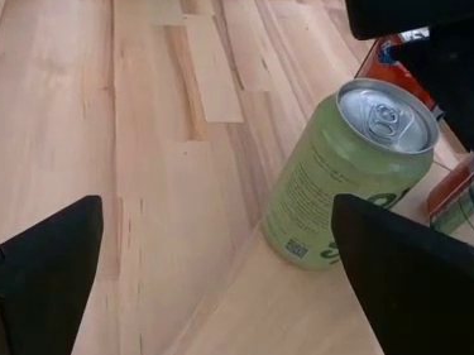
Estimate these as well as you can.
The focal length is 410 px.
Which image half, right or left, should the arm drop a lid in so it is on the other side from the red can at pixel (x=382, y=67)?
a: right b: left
b
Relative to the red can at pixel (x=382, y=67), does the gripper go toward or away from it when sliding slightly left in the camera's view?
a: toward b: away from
b
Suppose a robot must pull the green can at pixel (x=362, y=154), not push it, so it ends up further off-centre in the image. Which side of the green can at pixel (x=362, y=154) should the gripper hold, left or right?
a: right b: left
a
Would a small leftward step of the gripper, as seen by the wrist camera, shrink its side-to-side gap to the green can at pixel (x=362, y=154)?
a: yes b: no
b
